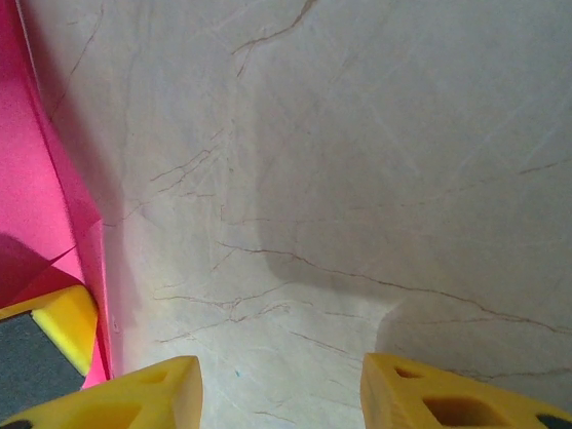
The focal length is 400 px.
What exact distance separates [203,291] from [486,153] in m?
0.094

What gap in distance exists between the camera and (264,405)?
13.0 cm

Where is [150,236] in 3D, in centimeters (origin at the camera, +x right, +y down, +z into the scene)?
(-4.8, 0.8, 14.0)

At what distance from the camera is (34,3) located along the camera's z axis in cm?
14.0

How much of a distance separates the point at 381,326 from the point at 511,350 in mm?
26

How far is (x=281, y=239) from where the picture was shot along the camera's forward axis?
0.104 metres

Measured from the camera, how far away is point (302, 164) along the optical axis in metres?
0.093

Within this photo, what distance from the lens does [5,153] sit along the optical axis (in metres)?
0.156

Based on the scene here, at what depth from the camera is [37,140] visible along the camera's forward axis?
6.20 inches

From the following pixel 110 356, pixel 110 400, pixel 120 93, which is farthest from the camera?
pixel 110 356

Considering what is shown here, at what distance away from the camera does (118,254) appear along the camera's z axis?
0.158 metres

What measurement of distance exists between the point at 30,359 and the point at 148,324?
43 millimetres

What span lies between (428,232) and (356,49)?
3.8 cm

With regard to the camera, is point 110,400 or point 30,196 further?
point 30,196

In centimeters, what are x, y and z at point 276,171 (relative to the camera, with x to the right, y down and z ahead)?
(-0.2, -1.0, 9.8)

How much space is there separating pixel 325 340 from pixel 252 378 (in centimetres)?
3.8

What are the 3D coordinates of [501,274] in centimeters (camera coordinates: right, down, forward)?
(3.9, 1.1, 7.4)

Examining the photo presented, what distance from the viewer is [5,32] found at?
0.146m

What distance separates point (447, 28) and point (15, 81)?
0.156 m

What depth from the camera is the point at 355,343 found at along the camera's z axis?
99 millimetres

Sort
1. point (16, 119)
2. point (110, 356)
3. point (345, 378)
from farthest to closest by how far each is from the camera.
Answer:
1. point (110, 356)
2. point (16, 119)
3. point (345, 378)

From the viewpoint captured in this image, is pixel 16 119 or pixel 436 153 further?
pixel 16 119

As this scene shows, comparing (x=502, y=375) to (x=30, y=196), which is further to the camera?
(x=30, y=196)
